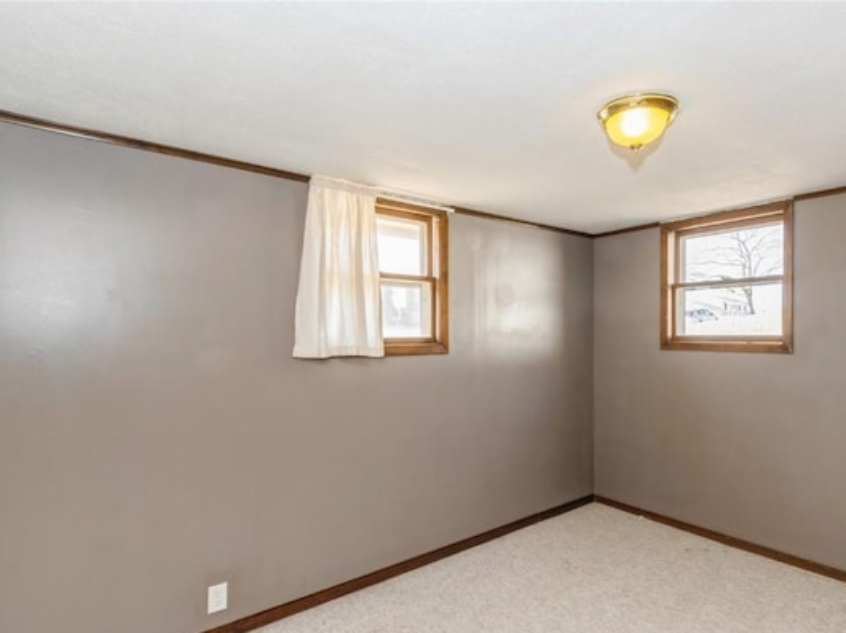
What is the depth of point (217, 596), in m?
2.518
